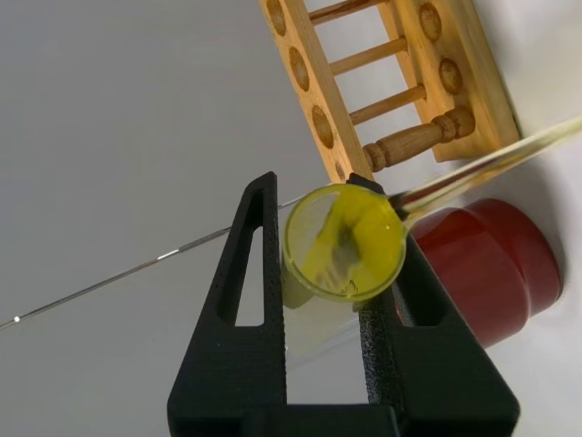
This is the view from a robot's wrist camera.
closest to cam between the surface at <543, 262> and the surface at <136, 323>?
The surface at <543, 262>.

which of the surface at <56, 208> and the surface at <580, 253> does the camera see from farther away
The surface at <56, 208>.

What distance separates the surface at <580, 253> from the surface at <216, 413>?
Approx. 21.5 centimeters.

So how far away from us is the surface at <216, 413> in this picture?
Approx. 6.8 centimeters.

